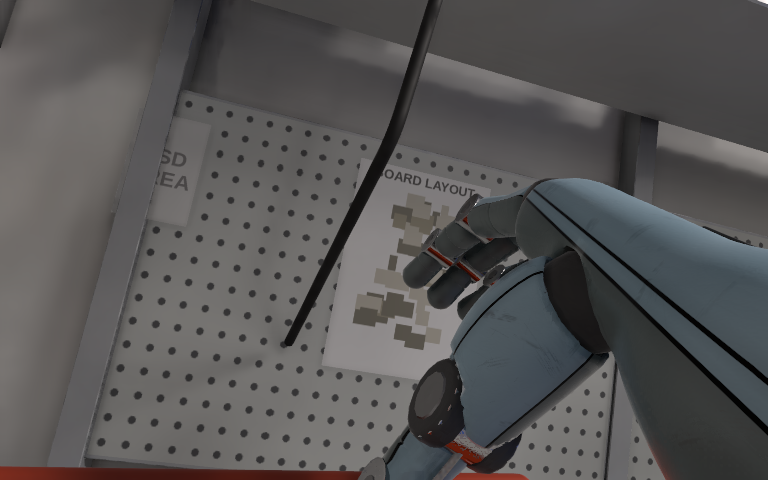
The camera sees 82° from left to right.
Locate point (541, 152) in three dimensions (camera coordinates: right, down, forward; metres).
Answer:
(0.261, -0.145, 0.740)

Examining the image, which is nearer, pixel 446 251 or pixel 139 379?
pixel 446 251

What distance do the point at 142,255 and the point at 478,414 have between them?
1.828 ft

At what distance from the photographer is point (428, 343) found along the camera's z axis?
0.623 metres

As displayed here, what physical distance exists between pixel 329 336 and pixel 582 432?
1.318 feet

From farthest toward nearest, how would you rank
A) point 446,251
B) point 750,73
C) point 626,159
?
point 626,159 > point 750,73 > point 446,251

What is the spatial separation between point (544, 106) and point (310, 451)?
64.2cm

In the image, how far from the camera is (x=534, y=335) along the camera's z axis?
0.329 feet

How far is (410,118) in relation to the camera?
698mm

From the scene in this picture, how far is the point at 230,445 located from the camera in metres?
0.557

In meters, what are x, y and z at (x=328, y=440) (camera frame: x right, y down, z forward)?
(-0.072, 0.261, 0.582)

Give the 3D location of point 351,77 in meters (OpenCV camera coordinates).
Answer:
(-0.050, -0.250, 0.685)

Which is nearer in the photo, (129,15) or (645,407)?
(645,407)

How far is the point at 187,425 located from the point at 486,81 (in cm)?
66.4

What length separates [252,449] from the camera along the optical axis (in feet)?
1.842

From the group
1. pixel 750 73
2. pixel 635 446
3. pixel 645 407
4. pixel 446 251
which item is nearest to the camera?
pixel 645 407

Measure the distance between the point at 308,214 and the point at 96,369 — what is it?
0.314m

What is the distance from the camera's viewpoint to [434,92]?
28.01 inches

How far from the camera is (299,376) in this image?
1.913 ft

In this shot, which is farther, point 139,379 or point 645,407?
point 139,379

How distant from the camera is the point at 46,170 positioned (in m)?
0.583

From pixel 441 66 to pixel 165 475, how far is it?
0.694 m

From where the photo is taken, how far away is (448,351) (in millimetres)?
627
